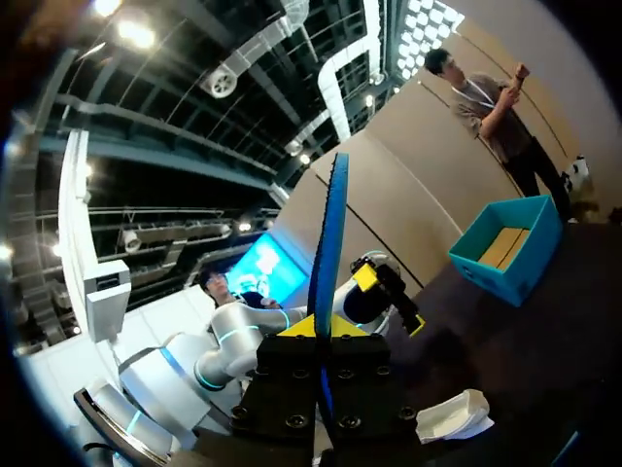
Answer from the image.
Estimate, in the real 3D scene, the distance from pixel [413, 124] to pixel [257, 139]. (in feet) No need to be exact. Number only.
15
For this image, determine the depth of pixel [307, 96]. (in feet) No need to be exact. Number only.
15
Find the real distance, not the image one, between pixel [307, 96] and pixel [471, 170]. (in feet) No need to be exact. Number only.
16
